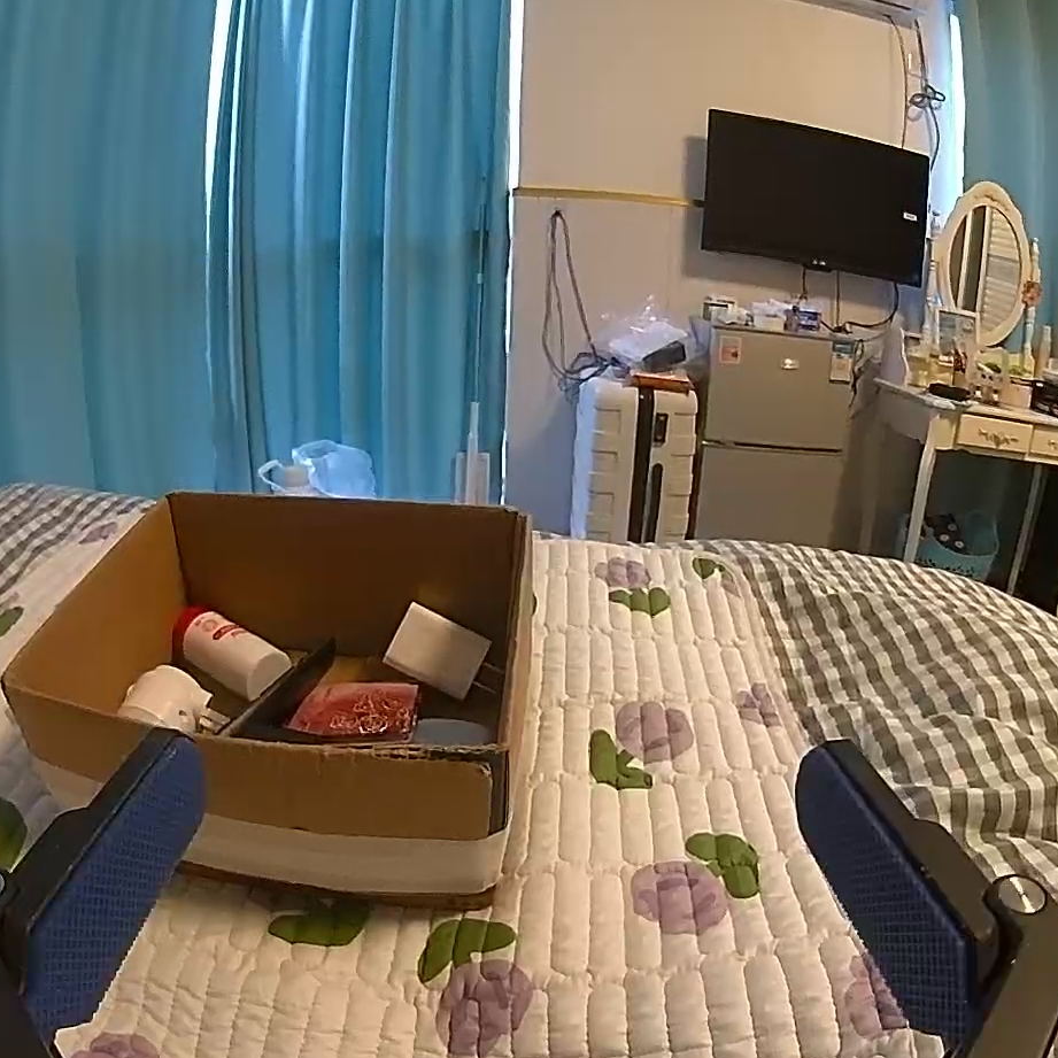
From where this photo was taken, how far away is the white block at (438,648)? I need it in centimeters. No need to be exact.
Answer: Roughly 40 centimeters.
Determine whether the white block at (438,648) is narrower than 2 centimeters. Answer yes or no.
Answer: no
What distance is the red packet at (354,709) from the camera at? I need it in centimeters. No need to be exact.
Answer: Around 37 centimeters.
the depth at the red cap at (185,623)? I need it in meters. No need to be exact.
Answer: I'd estimate 0.41 meters.
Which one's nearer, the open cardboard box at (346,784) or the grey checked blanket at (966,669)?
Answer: Looks like the open cardboard box.
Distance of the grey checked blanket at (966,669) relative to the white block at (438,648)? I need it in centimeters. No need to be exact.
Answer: Roughly 33 centimeters in a straight line.
